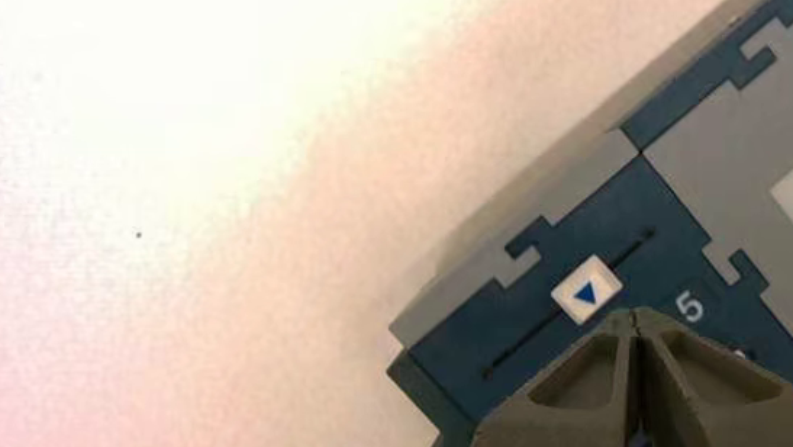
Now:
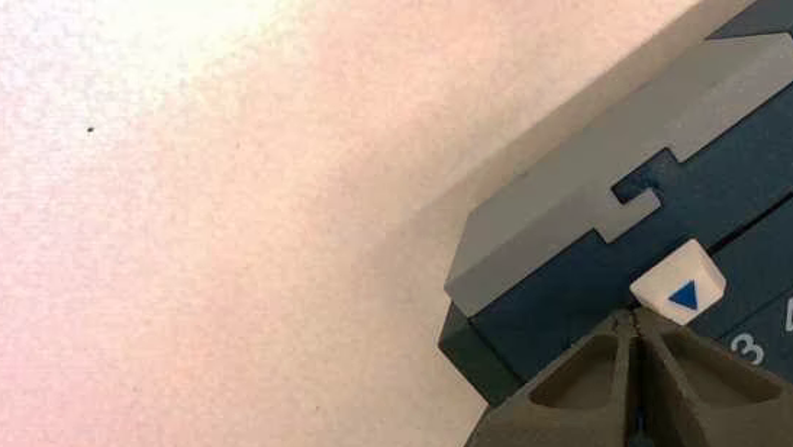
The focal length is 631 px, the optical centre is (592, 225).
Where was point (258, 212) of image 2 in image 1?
[265, 291]
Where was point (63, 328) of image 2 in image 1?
[111, 395]
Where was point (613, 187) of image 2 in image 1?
[506, 247]
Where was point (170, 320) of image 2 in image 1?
[195, 383]
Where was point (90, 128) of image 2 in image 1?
[138, 234]
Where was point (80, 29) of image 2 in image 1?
[134, 161]
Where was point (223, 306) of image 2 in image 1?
[237, 370]
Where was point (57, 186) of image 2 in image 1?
[111, 280]
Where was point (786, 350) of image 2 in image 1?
hidden
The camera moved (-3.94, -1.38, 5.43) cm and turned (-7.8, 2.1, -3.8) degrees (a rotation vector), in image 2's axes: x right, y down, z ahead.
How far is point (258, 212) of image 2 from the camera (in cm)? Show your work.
In image 1: (265, 291)
Lens distortion: small
Without the rotation = (265, 291) rotated by (7.8, -2.1, 3.8) degrees = (235, 182)
Parallax in y = 182 - 212 = -30 px
Pixels from centre = 182 - 225 = -43 px
Depth = (focal length × move down - pixels from centre × move ahead) / parallax = (631 × (-1.38) - (-43) × 5.43) / (-30) = (-870.78 - (-233.49)) / (-30) = -637.29 / (-30) = 21.2 cm
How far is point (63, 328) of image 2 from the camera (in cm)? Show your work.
In image 1: (111, 395)
Lens distortion: too large to triangulate
Depth by eye ≈ 22.5 cm
